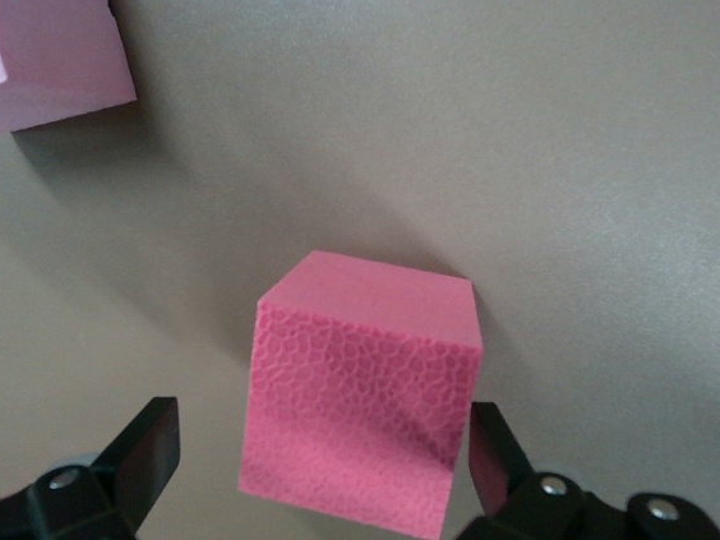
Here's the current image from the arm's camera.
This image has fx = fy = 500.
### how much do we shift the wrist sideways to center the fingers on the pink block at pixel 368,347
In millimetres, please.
Right 13 mm.

